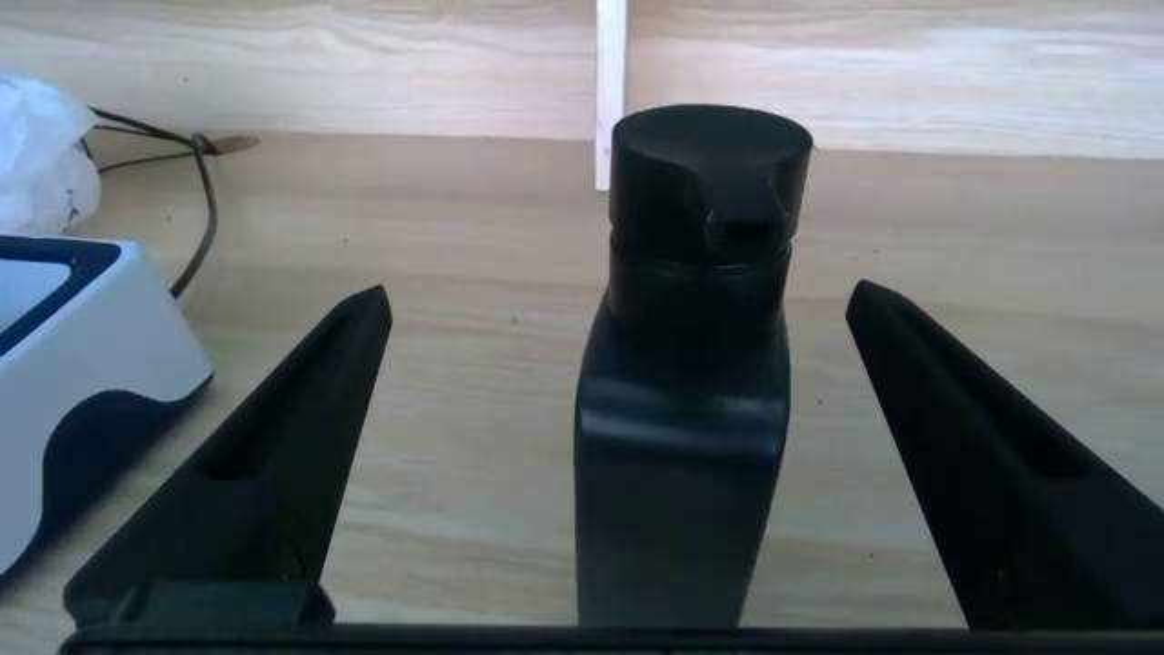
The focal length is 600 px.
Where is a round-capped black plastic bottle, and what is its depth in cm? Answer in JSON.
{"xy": [702, 184], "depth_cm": 8.1}
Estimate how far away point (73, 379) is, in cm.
19.4
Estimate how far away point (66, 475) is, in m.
0.194
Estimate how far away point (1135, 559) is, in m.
0.066
